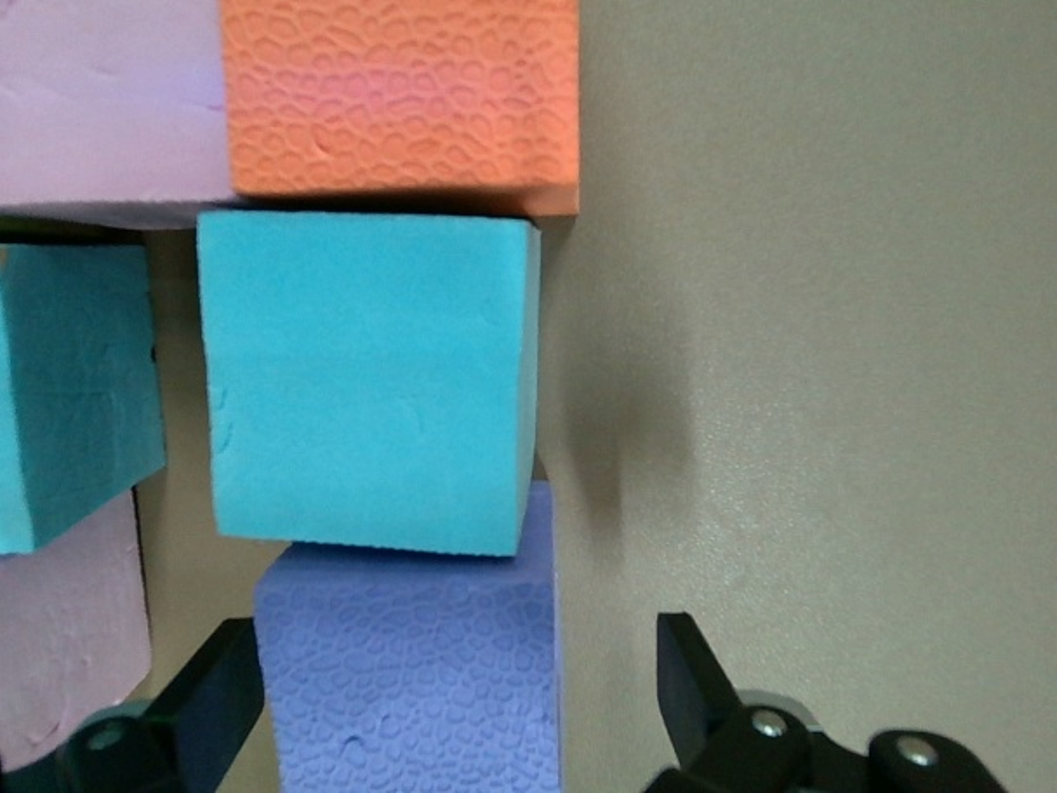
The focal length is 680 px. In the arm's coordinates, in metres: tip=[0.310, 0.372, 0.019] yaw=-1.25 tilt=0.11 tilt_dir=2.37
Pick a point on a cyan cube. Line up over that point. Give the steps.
Cyan cube: at (371, 341)
Where the gripper would land: (460, 623)
Error right in the picture: about -0.007 m
Error up in the picture: about 0.073 m
Picture right, in the arm's axes = (cos(yaw), sin(yaw)) = (cos(-1.25), sin(-1.25)) = (0.315, -0.949)
Picture up, in the arm's axes = (-sin(yaw), cos(yaw)) = (0.949, 0.315)
Move = error right * picture right + error up * picture up = -0.007 * (0.315, -0.949) + 0.073 * (0.949, 0.315) = (0.067, 0.030) m
Target = tip + move = (0.310, 0.372) + (0.067, 0.030) = (0.377, 0.402) m
Distance to move = sqrt(0.067^2 + 0.030^2) = 0.073 m
Lined up already (within 0.02 m)? 0.073 >= 0.02, so no
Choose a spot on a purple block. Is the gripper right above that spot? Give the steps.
Purple block: at (409, 663)
Where the gripper would land: (460, 623)
Error right in the picture: about -0.003 m
Error up in the picture: about 0.012 m (as if seen from straight overhead; perspective puts the point's pixel below the landing spot)
Picture right, in the arm's axes = (cos(yaw), sin(yaw)) = (cos(-1.25), sin(-1.25)) = (0.315, -0.949)
Picture up, in the arm's axes = (-sin(yaw), cos(yaw)) = (0.949, 0.315)
Move = error right * picture right + error up * picture up = -0.003 * (0.315, -0.949) + 0.012 * (0.949, 0.315) = (0.010, 0.007) m
Target = tip + move = (0.310, 0.372) + (0.010, 0.007) = (0.320, 0.379) m
Distance to move = sqrt(0.010^2 + 0.007^2) = 0.012 m
Lined up (within 0.02 m)? 0.012 < 0.02, so yes
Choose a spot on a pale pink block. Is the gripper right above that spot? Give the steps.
Pale pink block: at (46, 628)
Where the gripper would land: (460, 623)
Error right in the picture: about -0.095 m
Error up in the picture: about 0.003 m
Picture right, in the arm's axes = (cos(yaw), sin(yaw)) = (cos(-1.25), sin(-1.25)) = (0.315, -0.949)
Picture up, in the arm's axes = (-sin(yaw), cos(yaw)) = (0.949, 0.315)
Move = error right * picture right + error up * picture up = -0.095 * (0.315, -0.949) + 0.003 * (0.949, 0.315) = (-0.027, 0.091) m
Target = tip + move = (0.310, 0.372) + (-0.027, 0.091) = (0.283, 0.463) m
Distance to move = sqrt((-0.027)^2 + 0.091^2) = 0.095 m
Lined up (within 0.02 m)? 0.095 >= 0.02, so no
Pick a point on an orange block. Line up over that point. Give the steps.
Orange block: at (390, 79)
Where the gripper would land: (460, 623)
Error right in the picture: about -0.003 m
Error up in the picture: about 0.116 m
Picture right, in the arm's axes = (cos(yaw), sin(yaw)) = (cos(-1.25), sin(-1.25)) = (0.315, -0.949)
Picture up, in the arm's axes = (-sin(yaw), cos(yaw)) = (0.949, 0.315)
Move = error right * picture right + error up * picture up = -0.003 * (0.315, -0.949) + 0.116 * (0.949, 0.315) = (0.109, 0.039) m
Target = tip + move = (0.310, 0.372) + (0.109, 0.039) = (0.419, 0.411) m
Distance to move = sqrt(0.109^2 + 0.039^2) = 0.116 m
Lined up already (within 0.02 m)? 0.116 >= 0.02, so no
